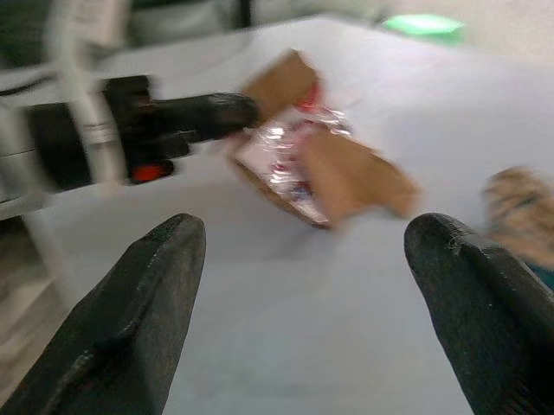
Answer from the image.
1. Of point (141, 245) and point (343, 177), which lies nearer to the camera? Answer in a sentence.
Point (141, 245) is closer to the camera.
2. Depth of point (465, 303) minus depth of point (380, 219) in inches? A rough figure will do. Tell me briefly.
-8 in.
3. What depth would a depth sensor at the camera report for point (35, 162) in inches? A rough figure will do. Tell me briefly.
Roughly 7 in.
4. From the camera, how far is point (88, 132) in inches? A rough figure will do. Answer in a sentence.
Its depth is about 7 in.
